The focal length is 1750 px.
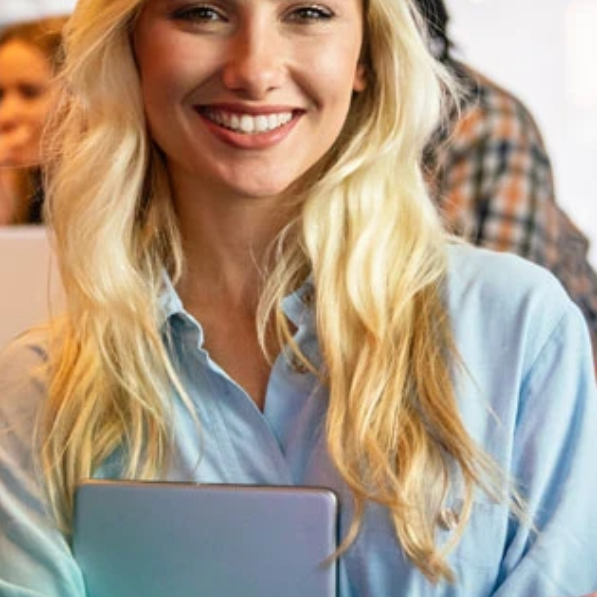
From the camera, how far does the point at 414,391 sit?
1410 mm

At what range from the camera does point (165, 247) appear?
1554mm

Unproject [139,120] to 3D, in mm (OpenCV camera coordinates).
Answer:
(-139, -155, 1529)

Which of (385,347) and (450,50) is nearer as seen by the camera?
(385,347)

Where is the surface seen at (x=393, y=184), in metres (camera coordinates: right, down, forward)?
(0.08, -0.10, 1.51)

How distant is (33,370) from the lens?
1.49 meters

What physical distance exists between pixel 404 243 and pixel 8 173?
291 centimetres

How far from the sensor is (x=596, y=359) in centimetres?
263

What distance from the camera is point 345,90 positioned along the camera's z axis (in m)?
1.46

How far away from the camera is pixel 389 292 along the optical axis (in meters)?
1.45

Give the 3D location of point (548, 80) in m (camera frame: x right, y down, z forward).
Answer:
(0.96, -0.83, 6.77)

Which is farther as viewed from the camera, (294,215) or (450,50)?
(450,50)

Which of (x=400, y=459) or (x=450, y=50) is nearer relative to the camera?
(x=400, y=459)

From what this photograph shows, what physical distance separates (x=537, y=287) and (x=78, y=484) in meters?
0.40

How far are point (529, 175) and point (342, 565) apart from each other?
1227 millimetres

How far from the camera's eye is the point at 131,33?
4.89ft

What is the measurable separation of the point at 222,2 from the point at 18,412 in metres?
0.38

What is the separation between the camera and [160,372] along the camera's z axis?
146 cm

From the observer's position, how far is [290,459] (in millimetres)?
1439

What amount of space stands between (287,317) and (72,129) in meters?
0.28

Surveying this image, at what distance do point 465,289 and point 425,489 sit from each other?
177mm
